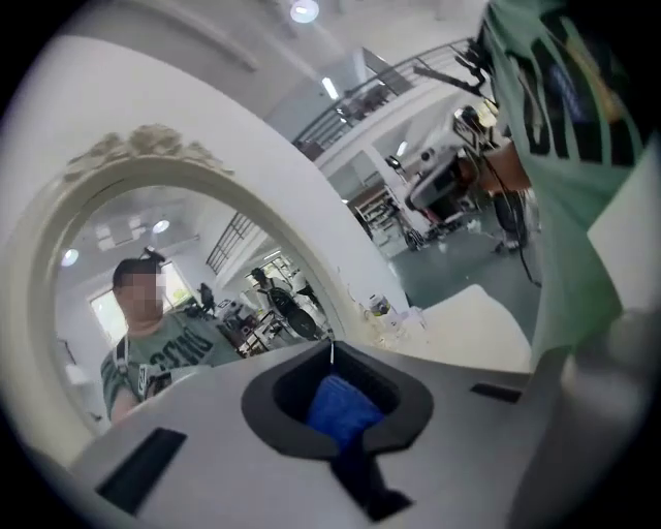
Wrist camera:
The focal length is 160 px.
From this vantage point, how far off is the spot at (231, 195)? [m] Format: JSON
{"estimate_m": 0.291}
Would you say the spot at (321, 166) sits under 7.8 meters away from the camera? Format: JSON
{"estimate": true}
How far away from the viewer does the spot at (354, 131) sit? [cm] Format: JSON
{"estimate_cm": 271.9}
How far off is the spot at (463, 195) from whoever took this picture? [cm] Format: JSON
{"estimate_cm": 21.7}
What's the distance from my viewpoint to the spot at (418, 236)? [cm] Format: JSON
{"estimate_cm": 296.2}
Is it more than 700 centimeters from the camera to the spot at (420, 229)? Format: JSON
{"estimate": false}
